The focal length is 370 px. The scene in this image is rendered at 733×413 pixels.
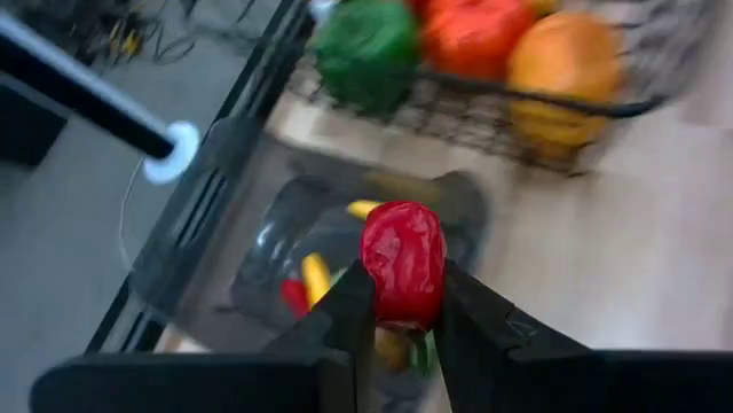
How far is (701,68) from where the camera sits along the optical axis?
0.24m

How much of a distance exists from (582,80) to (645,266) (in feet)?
0.38

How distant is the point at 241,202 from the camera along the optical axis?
31.9cm

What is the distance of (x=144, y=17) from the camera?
219.4cm

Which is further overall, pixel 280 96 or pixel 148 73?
pixel 148 73

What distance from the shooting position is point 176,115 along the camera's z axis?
70.33 inches

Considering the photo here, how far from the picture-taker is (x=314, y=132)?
334 millimetres

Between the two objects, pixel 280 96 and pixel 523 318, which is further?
pixel 280 96

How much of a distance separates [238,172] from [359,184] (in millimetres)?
92

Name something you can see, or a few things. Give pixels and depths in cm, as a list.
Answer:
- small red pepper [403,262]: 9.1 cm

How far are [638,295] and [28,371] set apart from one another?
212.6cm

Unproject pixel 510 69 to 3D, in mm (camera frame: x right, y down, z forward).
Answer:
(91, -91, 240)

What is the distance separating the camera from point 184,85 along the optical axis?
6.056 ft

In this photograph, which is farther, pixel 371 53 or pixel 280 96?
pixel 280 96

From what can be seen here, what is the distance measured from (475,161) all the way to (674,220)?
0.12 m

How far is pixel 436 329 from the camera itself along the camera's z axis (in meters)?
0.10

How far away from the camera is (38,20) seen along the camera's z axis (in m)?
2.32

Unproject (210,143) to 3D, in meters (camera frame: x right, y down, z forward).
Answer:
(-0.110, -0.046, 0.256)
